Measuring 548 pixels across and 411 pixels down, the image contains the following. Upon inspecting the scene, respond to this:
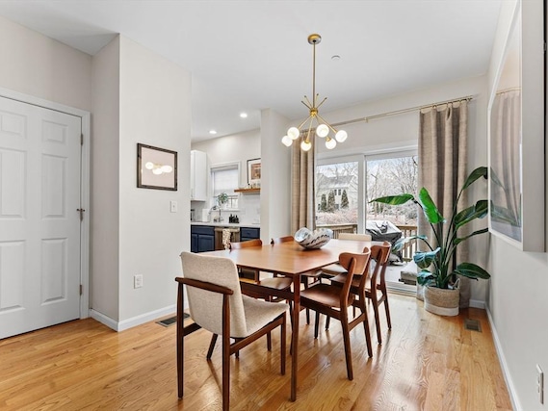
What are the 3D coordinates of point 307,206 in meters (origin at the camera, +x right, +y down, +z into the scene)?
(0.52, 0.02, 4.29)

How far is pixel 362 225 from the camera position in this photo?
4.02 metres

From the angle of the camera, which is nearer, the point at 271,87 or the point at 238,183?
the point at 271,87

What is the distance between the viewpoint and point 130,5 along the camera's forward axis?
2128 mm

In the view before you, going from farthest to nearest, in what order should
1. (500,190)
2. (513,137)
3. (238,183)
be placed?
(238,183)
(500,190)
(513,137)

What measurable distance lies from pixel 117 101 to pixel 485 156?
374cm

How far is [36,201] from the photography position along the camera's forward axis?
8.21ft

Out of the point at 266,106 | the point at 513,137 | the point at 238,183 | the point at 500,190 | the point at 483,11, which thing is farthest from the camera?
the point at 238,183

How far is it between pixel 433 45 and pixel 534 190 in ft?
6.94

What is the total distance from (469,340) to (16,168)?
159 inches

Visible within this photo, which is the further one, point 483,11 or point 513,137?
point 483,11

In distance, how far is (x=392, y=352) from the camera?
2.09 meters

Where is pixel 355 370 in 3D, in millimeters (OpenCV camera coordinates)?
(546, 1097, 1865)

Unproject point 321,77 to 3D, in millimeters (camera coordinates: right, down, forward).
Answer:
(542, -1463, 3204)

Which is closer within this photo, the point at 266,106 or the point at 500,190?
the point at 500,190

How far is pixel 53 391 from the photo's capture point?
1.68 m

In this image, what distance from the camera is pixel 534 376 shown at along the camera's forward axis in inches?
48.1

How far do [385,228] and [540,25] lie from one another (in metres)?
3.15

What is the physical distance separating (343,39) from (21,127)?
2892mm

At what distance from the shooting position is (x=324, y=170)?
4466 millimetres

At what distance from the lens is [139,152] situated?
8.71 ft

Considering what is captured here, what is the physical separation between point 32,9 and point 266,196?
302 cm

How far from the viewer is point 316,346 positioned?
219 centimetres
